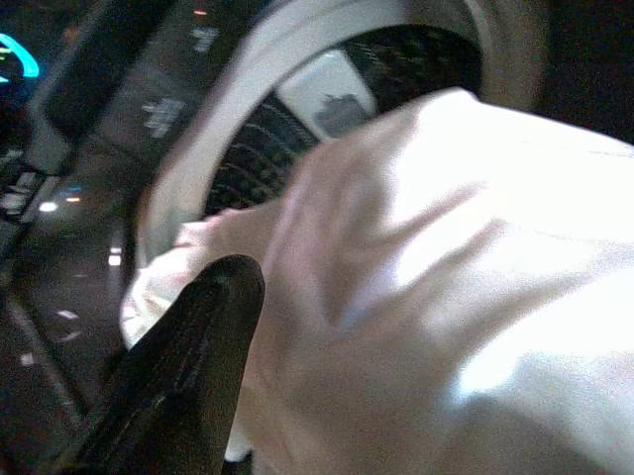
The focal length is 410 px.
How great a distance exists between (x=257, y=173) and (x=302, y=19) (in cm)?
19.7

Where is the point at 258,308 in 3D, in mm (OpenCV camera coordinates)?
(-15, 17, 95)

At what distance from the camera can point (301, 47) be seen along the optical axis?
43.7 cm

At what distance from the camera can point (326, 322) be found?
0.373 feet

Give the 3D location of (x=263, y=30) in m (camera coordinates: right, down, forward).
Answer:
(-0.056, -0.202, 0.391)

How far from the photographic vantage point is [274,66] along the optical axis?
17.41 inches

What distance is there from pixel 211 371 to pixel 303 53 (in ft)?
1.447

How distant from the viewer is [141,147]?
1.129 feet

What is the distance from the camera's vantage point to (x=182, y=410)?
0.062 meters

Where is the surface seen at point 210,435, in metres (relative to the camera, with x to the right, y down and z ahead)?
(-0.019, 0.034, 0.069)

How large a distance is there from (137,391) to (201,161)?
41.5cm

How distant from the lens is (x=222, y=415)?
0.243 ft

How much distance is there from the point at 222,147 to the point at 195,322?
0.424 m

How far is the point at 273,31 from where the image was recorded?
40.2cm

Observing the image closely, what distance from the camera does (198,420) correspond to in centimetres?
6.5

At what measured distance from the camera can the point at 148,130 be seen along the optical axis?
34.1cm
